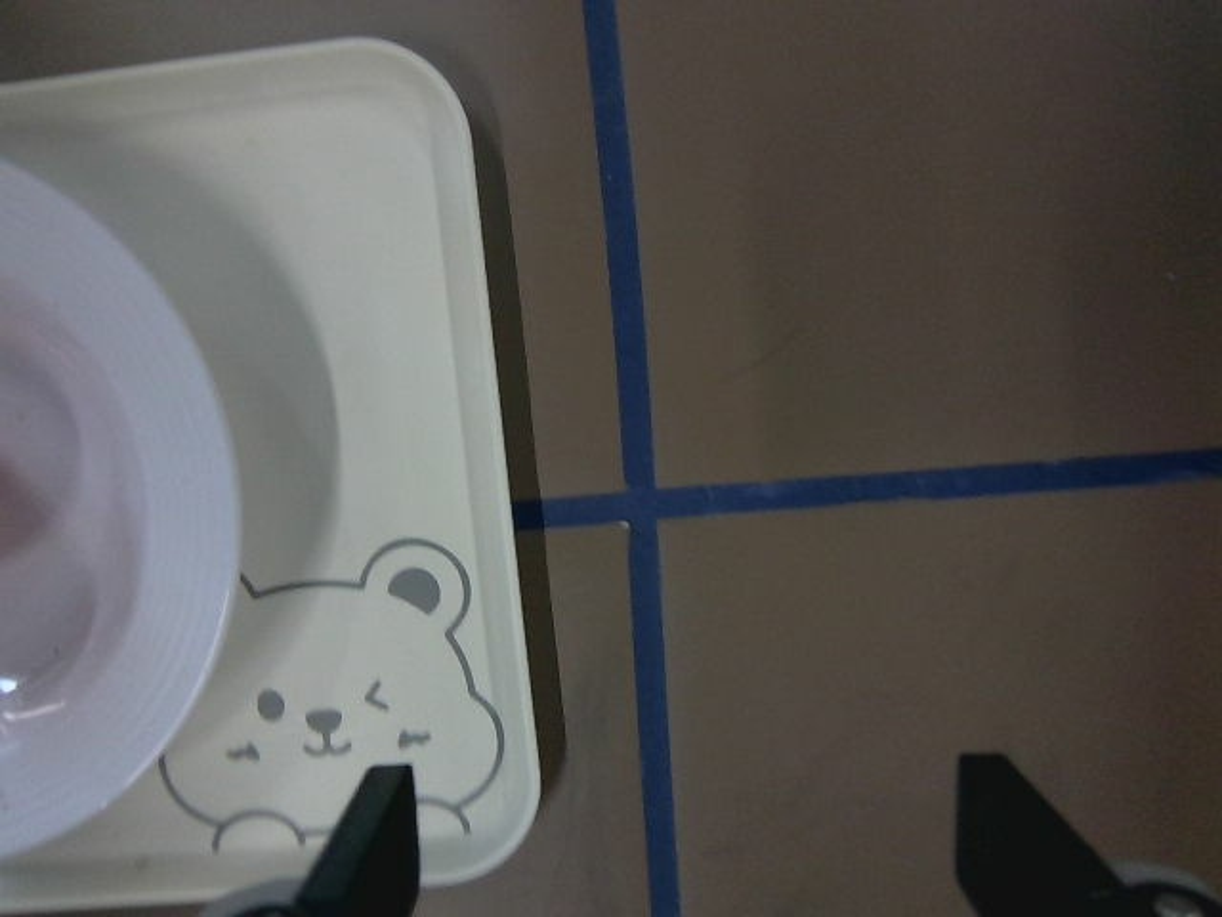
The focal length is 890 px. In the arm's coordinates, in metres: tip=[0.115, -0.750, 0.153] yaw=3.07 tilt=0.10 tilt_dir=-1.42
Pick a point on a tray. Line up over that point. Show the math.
Tray: pixel (291, 186)
Where the gripper would land: (661, 622)
Gap right in the image ≈ -0.117 m
Gap up in the image ≈ 0.146 m
Image right, in the arm's axes = (cos(yaw), sin(yaw)) = (cos(3.07), sin(3.07)) = (-0.997, 0.072)
Image up, in the arm's axes = (-sin(yaw), cos(yaw)) = (-0.072, -0.997)
Move = gap right × image right + gap up × image up = -0.117 × (-0.997, 0.072) + 0.146 × (-0.072, -0.997) = (0.106, -0.154) m
New position = tip + move = (0.115, -0.750) + (0.106, -0.154) = (0.221, -0.904) m
Length of the move = √(0.106² + (-0.154)²) = 0.187 m
Lined up before moving (within 0.02 m)? 0.187 ≥ 0.02, so no
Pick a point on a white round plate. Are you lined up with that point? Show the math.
White round plate: pixel (117, 453)
Where the gripper would land: (661, 622)
Gap right in the image ≈ -0.178 m
Gap up in the image ≈ 0.061 m
Image right, in the arm's axes = (cos(yaw), sin(yaw)) = (cos(3.07), sin(3.07)) = (-0.997, 0.072)
Image up, in the arm's axes = (-sin(yaw), cos(yaw)) = (-0.072, -0.997)
Move = gap right × image right + gap up × image up = -0.178 × (-0.997, 0.072) + 0.061 × (-0.072, -0.997) = (0.173, -0.074) m
New position = tip + move = (0.115, -0.750) + (0.173, -0.074) = (0.288, -0.824) m
Length of the move = √(0.173² + (-0.074)²) = 0.188 m
Lined up (within 0.02 m)? 0.188 ≥ 0.02, so no
